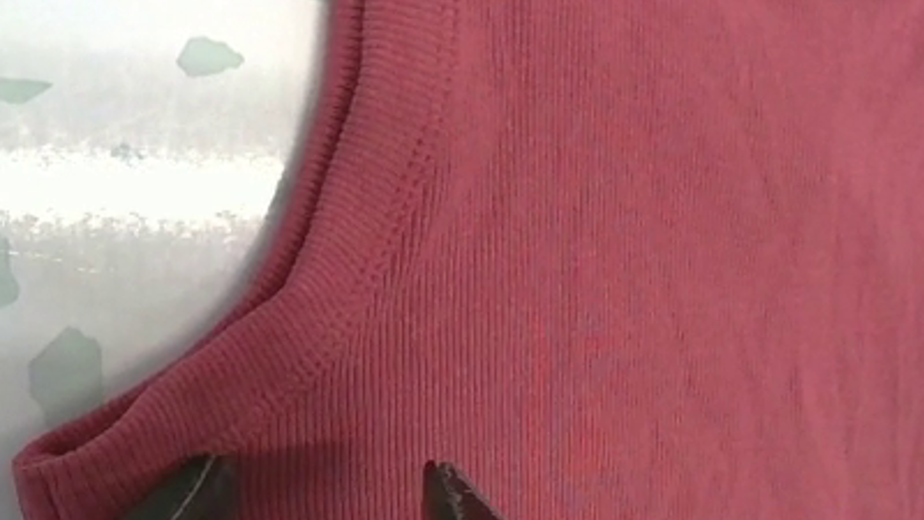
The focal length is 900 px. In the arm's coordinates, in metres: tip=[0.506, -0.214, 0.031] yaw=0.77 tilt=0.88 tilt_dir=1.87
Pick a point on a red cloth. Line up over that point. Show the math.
Red cloth: pixel (687, 234)
Spot straight below the gripper: (290, 460)
Error right in the image ≈ 0.099 m
Error up in the image ≈ 0.042 m
Image right, in the arm's axes = (cos(yaw), sin(yaw)) = (cos(0.77), sin(0.77)) = (0.718, 0.696)
Image up, in the arm's axes = (-sin(yaw), cos(yaw)) = (-0.696, 0.718)
Move = error right * image right + error up * image up = 0.099 * (0.718, 0.696) + 0.042 * (-0.696, 0.718) = (0.042, 0.099) m
New position = tip + move = (0.506, -0.214) + (0.042, 0.099) = (0.548, -0.115) m
Distance to move = sqrt(0.042^2 + 0.099^2) = 0.108 m
Lined up to begin with (within 0.02 m)? 0.108 >= 0.02, so no
